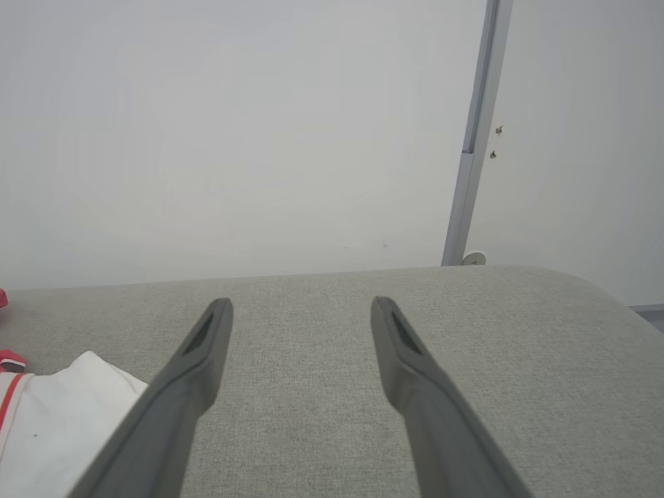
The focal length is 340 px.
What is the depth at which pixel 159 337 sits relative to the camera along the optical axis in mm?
305

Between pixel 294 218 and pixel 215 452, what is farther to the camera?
pixel 294 218

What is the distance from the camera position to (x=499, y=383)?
27.2cm

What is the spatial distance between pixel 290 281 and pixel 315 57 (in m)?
0.289

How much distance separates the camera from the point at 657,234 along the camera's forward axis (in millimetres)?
722

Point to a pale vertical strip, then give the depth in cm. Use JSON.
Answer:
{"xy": [474, 138], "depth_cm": 58.5}

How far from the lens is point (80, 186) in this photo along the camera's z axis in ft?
1.546

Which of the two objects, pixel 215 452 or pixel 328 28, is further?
pixel 328 28

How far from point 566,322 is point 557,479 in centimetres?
17.3

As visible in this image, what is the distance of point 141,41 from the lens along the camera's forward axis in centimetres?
40.2

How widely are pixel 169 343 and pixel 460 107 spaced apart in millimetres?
472

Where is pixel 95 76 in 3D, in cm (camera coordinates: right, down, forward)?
(-30.7, -22.5, 41.0)

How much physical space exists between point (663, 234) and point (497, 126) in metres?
0.437

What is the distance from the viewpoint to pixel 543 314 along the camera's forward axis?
0.355 metres

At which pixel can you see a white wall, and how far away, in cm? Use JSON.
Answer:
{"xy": [197, 138], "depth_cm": 46.7}

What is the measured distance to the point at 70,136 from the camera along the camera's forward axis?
43.8 centimetres

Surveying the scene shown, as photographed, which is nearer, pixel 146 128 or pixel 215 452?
pixel 215 452

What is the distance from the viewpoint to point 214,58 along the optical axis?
0.424 metres

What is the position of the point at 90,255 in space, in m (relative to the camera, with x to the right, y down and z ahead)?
(-0.396, 0.011, 0.523)
